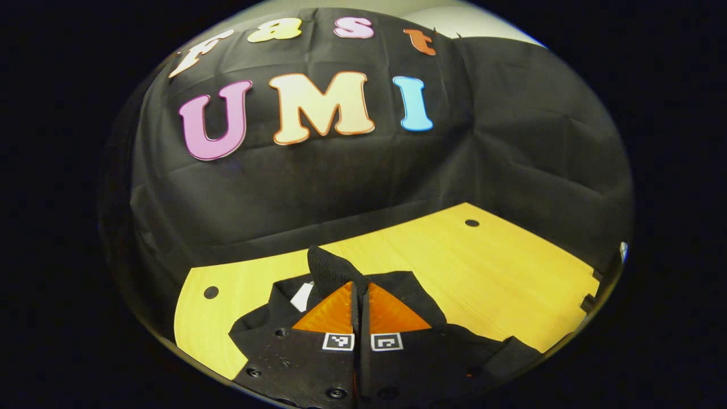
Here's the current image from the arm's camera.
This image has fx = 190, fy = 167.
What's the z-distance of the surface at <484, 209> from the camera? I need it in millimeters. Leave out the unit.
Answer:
730
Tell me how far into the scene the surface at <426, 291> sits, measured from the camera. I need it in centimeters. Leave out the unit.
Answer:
30.4
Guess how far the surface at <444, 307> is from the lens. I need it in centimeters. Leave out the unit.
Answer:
25.9
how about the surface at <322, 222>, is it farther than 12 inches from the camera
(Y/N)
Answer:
Y
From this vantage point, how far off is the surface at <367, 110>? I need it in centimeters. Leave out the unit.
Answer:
56.1
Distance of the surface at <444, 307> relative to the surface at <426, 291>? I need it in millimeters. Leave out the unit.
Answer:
56
